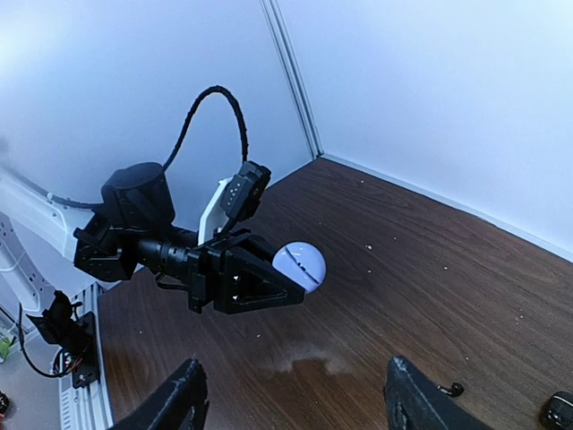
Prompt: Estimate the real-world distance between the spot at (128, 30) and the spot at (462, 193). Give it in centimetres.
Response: 77.2cm

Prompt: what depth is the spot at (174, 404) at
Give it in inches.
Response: 2.6in

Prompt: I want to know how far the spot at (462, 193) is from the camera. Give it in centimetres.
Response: 52.1cm

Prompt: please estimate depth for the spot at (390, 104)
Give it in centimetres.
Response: 56.3cm

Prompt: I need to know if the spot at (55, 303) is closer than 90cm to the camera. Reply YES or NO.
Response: YES

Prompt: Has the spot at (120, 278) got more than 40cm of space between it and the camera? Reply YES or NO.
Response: NO

